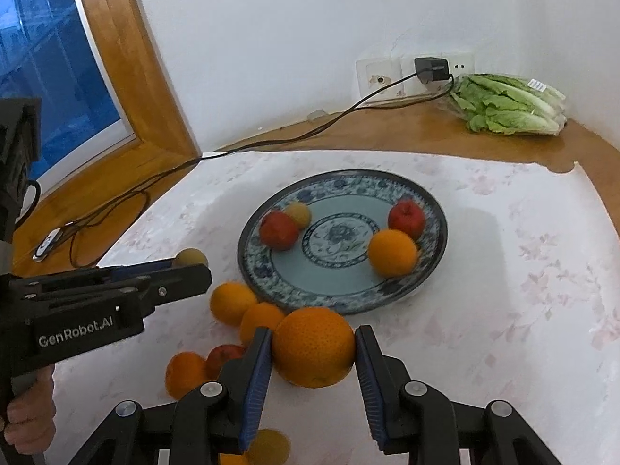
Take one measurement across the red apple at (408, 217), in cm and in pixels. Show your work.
True size: about 2.9 cm
Edges: (391, 209), (425, 225)
Apparent size = sqrt((425 - 391)^2 + (225 - 209)^2) = 38 px
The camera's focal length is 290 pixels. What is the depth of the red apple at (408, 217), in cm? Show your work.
Distance = focal length * true size / apparent size = 290 * 2.9 / 38 = 22.1 cm
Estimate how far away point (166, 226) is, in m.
0.34
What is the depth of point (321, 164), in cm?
36.2
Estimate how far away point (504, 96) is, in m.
0.33
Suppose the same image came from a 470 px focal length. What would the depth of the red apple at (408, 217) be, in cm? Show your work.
Distance = focal length * true size / apparent size = 470 * 2.9 / 38 = 35.9 cm
